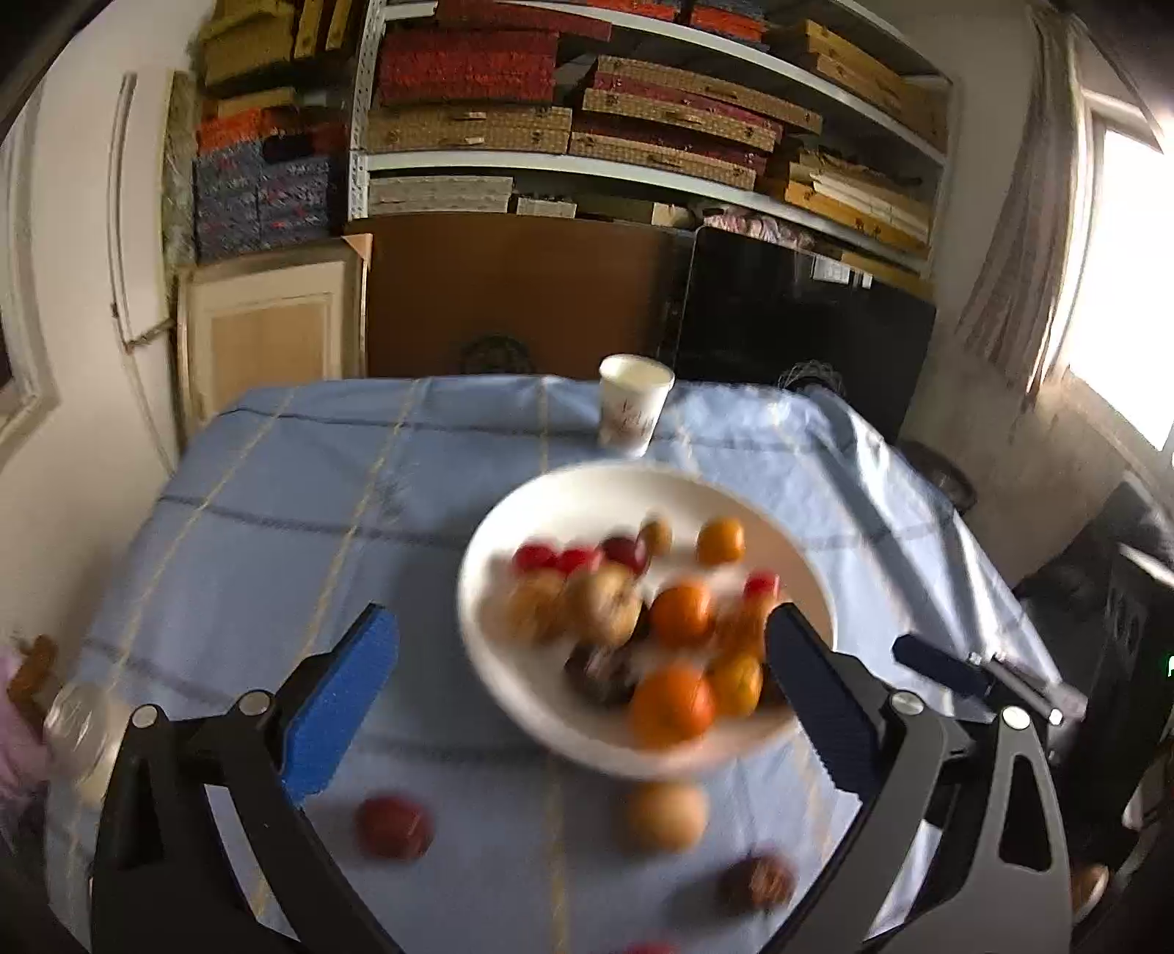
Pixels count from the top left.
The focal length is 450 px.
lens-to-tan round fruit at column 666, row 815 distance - 6.7 inches
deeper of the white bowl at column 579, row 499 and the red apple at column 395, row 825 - the white bowl
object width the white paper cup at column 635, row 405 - 2.5 inches
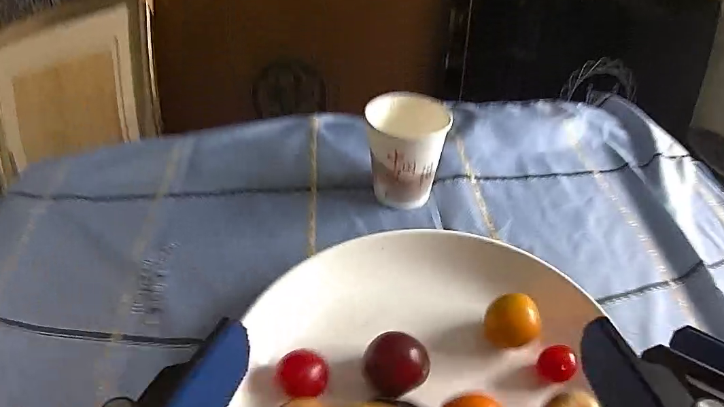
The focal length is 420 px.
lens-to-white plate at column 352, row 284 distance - 11.3 inches
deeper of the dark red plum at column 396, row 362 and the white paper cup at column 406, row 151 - the white paper cup
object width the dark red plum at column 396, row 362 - 1.5 inches
